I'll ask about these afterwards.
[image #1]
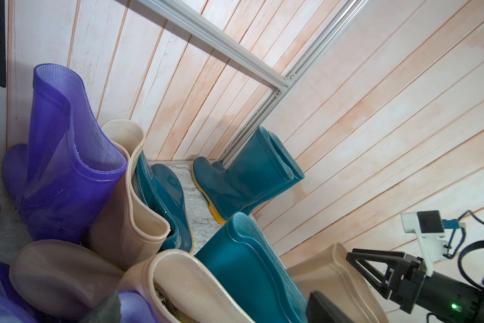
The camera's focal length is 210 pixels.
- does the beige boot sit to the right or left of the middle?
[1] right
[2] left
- [2] left
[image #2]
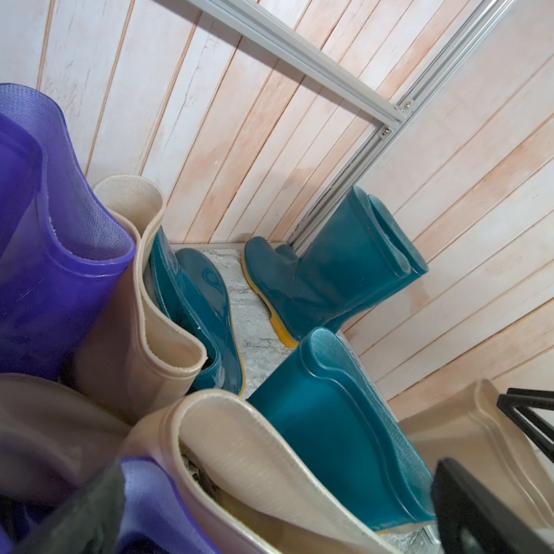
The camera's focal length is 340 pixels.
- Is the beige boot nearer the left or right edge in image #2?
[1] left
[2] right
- [1] left
